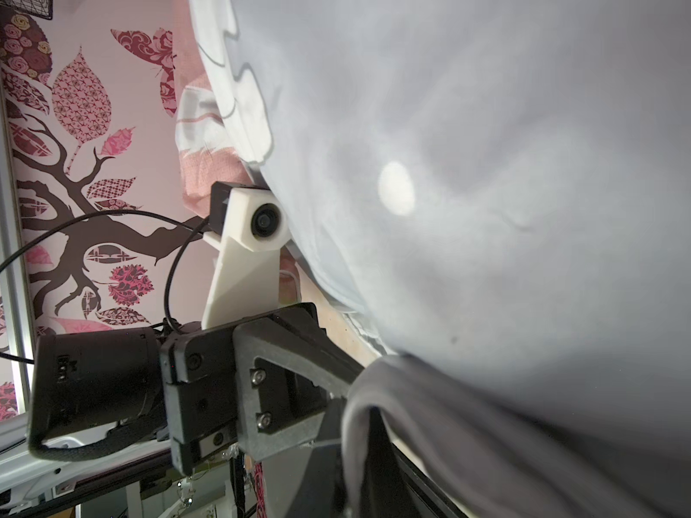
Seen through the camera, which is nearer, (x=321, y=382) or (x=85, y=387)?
(x=321, y=382)

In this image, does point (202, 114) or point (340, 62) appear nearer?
point (340, 62)

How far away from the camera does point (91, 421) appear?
7.02 inches

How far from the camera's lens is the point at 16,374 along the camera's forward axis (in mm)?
556

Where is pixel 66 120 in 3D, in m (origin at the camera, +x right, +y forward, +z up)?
(-0.542, 0.582, 0.252)

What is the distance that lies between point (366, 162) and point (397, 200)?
0.036 ft

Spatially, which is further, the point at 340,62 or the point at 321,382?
the point at 321,382

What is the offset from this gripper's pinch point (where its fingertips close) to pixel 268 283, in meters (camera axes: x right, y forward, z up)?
(-0.054, 0.094, 0.035)

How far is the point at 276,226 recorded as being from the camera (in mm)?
182

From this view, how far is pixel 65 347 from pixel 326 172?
0.197m

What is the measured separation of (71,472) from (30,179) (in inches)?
21.18

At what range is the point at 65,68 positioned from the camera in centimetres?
57.5

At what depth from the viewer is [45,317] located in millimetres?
587

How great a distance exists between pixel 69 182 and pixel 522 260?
31.66 inches

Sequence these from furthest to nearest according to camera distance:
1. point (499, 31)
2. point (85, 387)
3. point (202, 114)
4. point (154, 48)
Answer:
point (154, 48)
point (202, 114)
point (85, 387)
point (499, 31)

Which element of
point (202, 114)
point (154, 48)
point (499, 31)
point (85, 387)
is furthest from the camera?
point (154, 48)

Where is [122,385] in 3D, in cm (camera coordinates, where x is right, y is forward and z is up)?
(-13.8, 18.7, -7.3)

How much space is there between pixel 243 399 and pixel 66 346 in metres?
0.110

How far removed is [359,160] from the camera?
6.5 centimetres

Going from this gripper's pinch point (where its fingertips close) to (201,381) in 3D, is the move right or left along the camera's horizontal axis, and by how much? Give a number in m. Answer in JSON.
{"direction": "left", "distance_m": 0.082}

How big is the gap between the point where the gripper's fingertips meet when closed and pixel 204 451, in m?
0.110

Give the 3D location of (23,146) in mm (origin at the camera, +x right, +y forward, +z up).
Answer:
(-594, 555, 193)

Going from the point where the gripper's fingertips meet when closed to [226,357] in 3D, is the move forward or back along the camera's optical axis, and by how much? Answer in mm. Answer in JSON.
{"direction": "forward", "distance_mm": 68}

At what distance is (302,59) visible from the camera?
7.0 centimetres

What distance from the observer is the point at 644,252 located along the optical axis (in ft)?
0.128

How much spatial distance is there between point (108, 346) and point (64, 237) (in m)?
0.581

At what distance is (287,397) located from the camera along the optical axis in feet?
0.540
